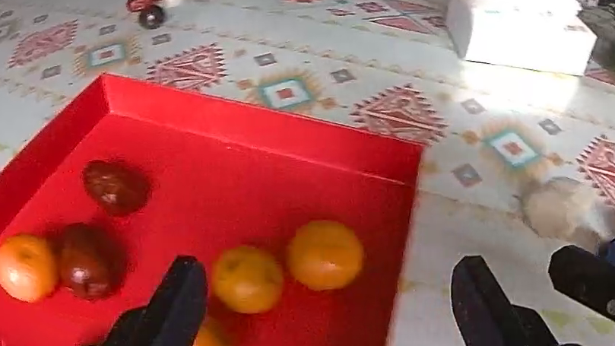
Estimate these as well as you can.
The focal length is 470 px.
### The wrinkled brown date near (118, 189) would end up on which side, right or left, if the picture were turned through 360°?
left

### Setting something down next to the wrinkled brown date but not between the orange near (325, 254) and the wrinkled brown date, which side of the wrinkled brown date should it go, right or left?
left

